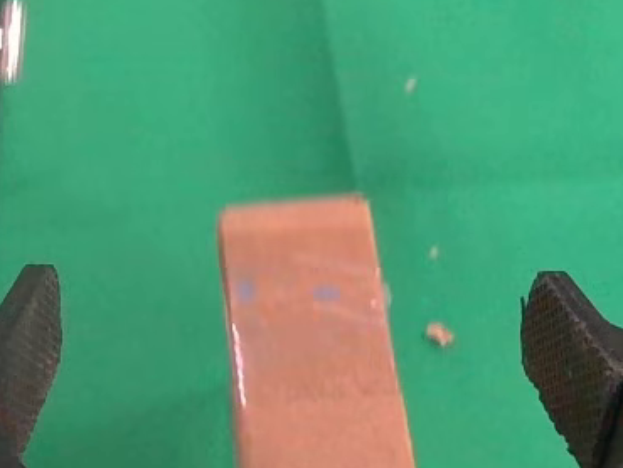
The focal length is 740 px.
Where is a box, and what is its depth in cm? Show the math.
Position in the image: (315, 376)
Edges: (233, 409), (401, 394)
Apparent size = √((401 - 233)² + (409 - 394)²) = 169 px
Physical size ≈ 5.1 cm
Distance from the camera = focal length · physical size / apparent size = 740 · 5.1 / 169 = 22.3 cm
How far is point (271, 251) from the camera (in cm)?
24.7
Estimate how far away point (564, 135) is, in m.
0.521
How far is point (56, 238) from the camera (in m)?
0.523
